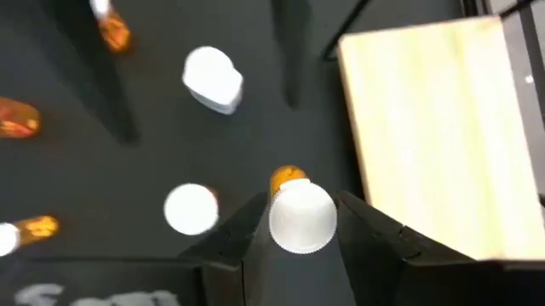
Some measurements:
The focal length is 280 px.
**If this photo were printed on thin paper and viewed from the back against a light, which side would the small bottle at (37,229) be on, left or right?**
right

**Because of the small bottle at (37,229), which side of the frame is the risky lane, right or left?**
left

